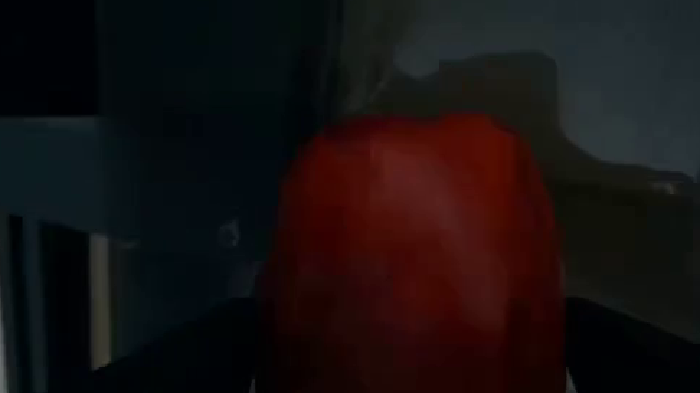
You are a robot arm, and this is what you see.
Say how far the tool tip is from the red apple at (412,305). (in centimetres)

About 2.3 cm.

